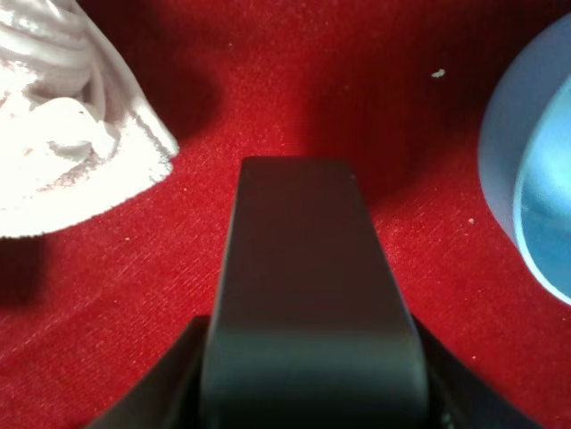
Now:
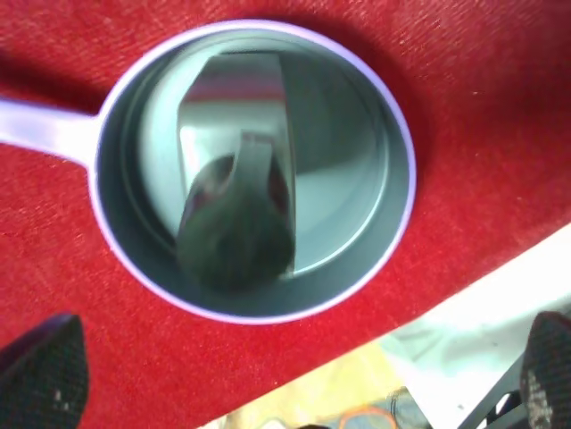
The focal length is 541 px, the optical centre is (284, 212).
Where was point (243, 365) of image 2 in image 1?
out of view
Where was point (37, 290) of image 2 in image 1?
out of view
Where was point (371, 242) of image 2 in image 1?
out of view
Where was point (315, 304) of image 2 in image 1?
out of view
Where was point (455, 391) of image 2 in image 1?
out of view
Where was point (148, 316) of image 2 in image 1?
out of view
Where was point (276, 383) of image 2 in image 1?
out of view
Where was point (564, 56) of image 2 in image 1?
out of view
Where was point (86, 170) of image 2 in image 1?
out of view
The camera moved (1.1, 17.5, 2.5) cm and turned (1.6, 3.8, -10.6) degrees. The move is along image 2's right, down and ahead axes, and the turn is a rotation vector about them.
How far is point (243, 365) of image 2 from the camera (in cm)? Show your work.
In image 1: out of view, so can't triangulate
Depth: about 33.4 cm
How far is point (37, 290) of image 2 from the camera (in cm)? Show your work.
In image 1: out of view, so can't triangulate
Depth: about 30.9 cm
